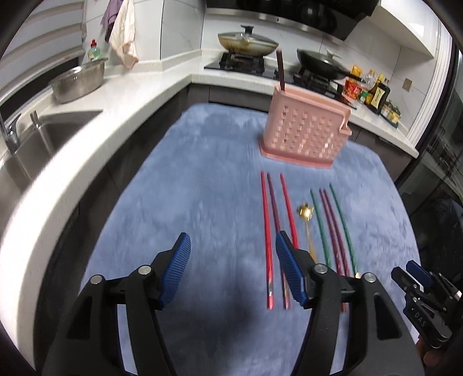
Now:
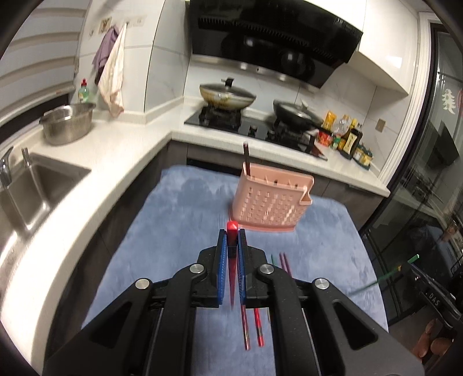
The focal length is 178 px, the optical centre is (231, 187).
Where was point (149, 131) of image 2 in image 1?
[166, 76]
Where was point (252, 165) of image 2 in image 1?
[284, 86]
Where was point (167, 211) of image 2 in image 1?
[188, 142]
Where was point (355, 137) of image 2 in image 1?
[383, 92]
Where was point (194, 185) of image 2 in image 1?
[218, 119]
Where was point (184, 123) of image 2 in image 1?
[204, 68]
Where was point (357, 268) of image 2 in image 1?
[396, 220]
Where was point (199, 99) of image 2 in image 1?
[218, 50]
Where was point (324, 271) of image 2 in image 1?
[366, 215]
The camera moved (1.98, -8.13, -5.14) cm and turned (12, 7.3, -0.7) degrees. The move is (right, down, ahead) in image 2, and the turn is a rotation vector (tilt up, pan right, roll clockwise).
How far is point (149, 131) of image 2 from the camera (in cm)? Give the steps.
Same point in image 1: (166, 76)
Lens distortion: too large to triangulate
Estimated depth ≈ 63.8 cm
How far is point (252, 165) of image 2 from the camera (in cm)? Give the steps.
Same point in image 1: (284, 86)
Lens distortion: too large to triangulate
Estimated depth ≈ 40.3 cm
